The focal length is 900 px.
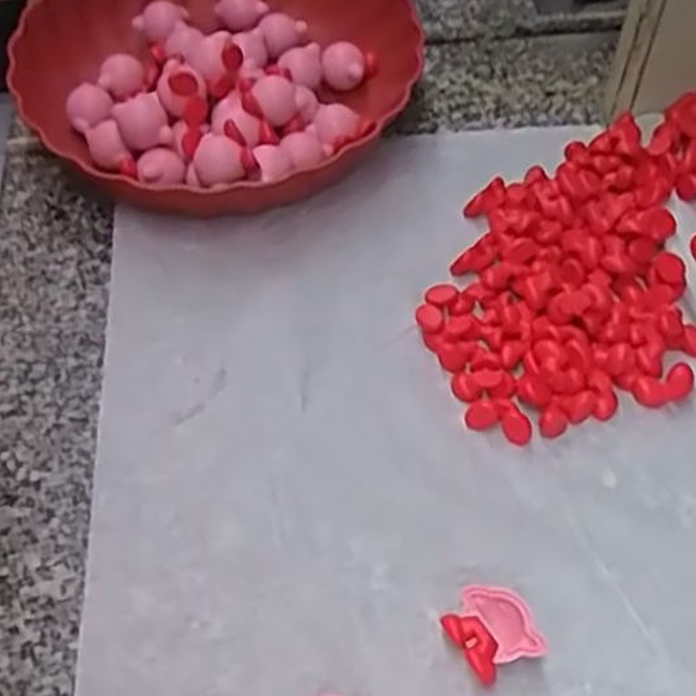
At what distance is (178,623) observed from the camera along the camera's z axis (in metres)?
0.382

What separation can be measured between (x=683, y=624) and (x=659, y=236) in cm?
21.0

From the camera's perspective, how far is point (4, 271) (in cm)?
50.3

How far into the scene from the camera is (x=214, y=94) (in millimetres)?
529

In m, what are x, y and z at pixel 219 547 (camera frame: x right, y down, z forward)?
(-0.058, 0.089, 0.402)

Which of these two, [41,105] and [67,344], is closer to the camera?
[67,344]

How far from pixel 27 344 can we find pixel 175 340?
0.079m

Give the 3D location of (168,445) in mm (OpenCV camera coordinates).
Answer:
(-87, 47, 435)

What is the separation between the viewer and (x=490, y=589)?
38.1 cm

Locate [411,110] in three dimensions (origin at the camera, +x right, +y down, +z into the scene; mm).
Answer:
(40, -151, 577)

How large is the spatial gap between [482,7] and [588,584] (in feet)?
1.403

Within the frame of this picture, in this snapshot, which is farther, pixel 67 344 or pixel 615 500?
pixel 67 344

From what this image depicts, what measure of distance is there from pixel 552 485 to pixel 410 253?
15.5 centimetres

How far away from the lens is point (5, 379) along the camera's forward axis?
0.457 m

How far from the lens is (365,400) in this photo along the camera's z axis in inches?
17.59

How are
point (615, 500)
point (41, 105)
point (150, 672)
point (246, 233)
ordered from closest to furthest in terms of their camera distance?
point (150, 672) → point (615, 500) → point (246, 233) → point (41, 105)

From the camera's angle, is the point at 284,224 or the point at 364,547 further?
the point at 284,224

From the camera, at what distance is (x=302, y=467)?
42.4 centimetres

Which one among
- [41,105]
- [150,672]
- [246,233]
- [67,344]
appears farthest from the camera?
[41,105]

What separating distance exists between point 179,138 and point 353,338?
6.54 inches

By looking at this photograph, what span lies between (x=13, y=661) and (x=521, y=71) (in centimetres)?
47.2

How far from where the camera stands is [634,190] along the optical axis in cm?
51.7

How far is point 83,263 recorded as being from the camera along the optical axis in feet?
1.665
